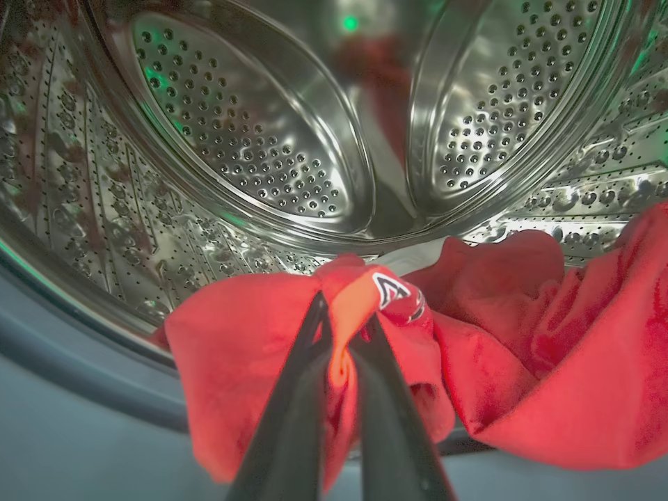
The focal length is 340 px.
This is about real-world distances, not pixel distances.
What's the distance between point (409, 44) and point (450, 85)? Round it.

about 5 cm

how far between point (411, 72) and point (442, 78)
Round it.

about 3 cm

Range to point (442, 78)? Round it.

about 30 cm

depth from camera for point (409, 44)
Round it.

about 29 cm

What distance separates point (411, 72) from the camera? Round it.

about 30 cm

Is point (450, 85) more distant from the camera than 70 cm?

no

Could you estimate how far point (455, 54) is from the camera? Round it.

about 28 cm

